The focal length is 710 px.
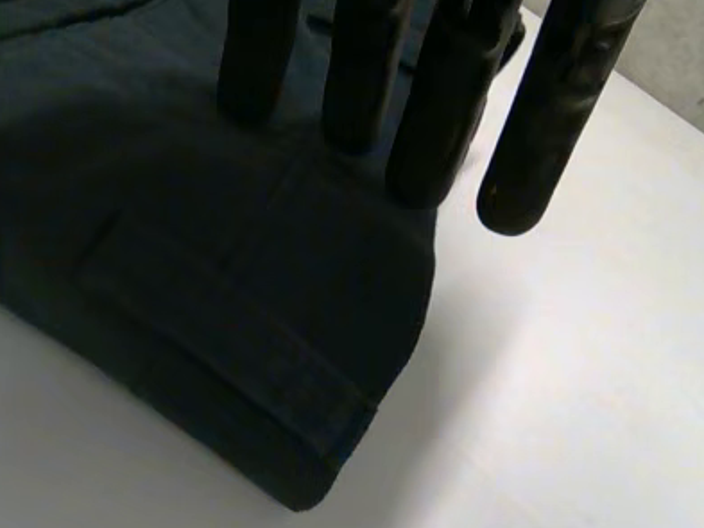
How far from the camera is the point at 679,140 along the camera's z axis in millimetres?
552

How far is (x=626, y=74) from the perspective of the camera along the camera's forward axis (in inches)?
24.96

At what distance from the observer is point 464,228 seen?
13.21 inches

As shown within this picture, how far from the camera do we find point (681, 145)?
54.3 cm

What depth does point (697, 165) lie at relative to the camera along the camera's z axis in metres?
0.526

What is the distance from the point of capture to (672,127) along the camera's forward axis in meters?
0.565
